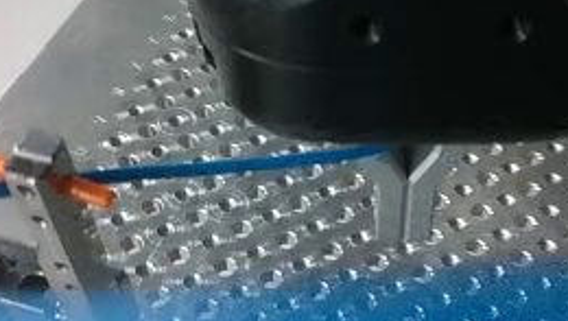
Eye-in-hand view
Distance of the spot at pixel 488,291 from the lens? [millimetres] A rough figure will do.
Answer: roughly 267 mm
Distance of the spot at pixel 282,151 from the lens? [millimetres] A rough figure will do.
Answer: roughly 313 mm
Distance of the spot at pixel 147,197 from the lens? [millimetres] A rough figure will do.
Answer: roughly 296 mm
